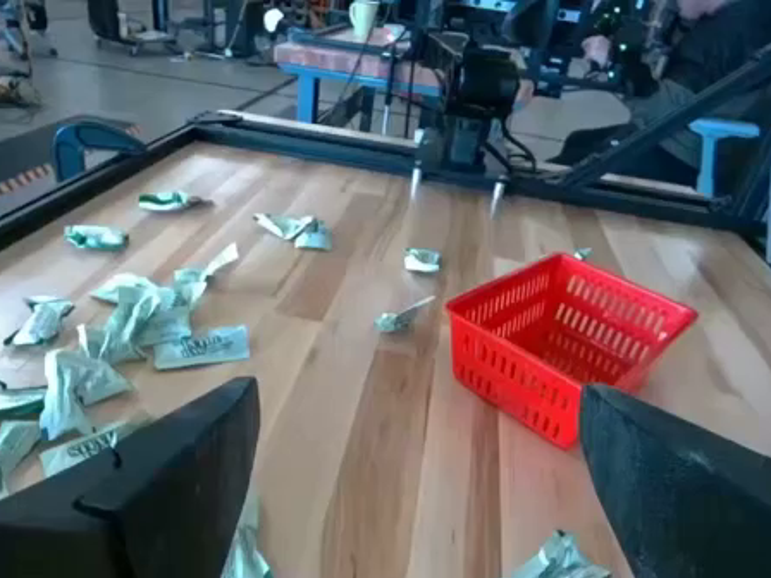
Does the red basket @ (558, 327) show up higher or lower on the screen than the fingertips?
higher
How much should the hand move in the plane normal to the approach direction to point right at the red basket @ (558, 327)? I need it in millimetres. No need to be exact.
right by 135 mm, down by 109 mm
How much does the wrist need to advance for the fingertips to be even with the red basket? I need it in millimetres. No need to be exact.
about 325 mm
